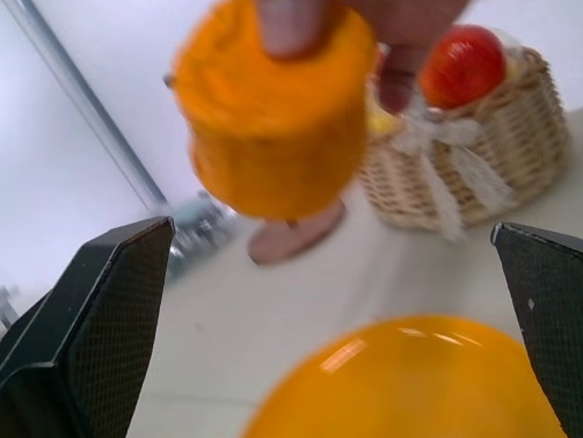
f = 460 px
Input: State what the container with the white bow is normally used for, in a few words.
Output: holding or carrying things
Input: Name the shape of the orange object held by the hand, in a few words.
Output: a short cylinder
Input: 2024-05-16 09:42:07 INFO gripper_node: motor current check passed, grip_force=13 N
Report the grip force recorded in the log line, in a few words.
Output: 13 N
Input: i need the depth for the fruit seen at (271, 123)
I need it in mm. No need to be exact.
Output: 119 mm
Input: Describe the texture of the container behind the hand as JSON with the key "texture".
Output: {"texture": "woven wicker"}
